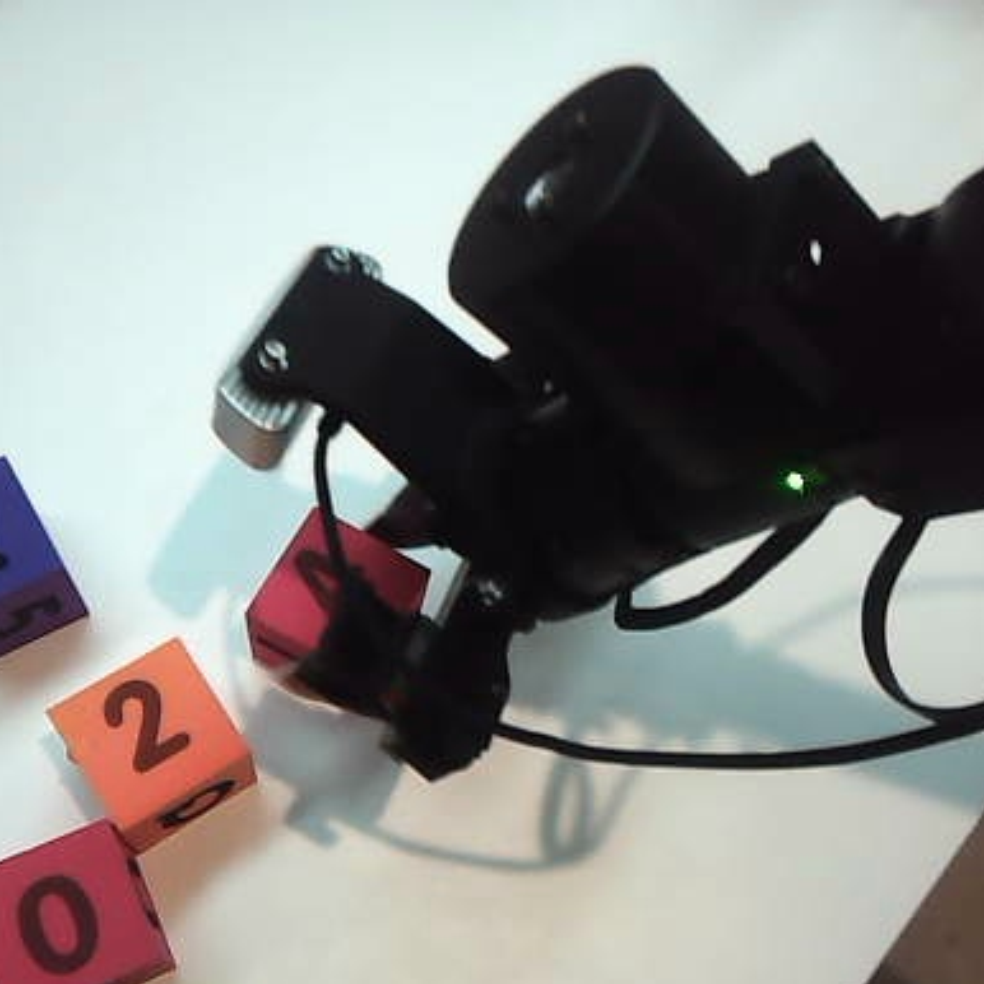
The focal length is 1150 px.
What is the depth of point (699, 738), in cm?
47.1
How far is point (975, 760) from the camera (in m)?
0.481
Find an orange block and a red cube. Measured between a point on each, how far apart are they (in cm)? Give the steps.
Orange block: pixel (151, 738), depth ≈ 39.6 cm
Red cube: pixel (59, 916), depth ≈ 37.4 cm
Difference in the image plane ≈ 6.0 cm
Depth difference = 39.6 - 37.4 = 2.2 cm
Distance = √(difference in the image plane² + depth difference²) = √(6.0² + 2.2²) = 6.4 cm
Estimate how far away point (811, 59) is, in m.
0.600
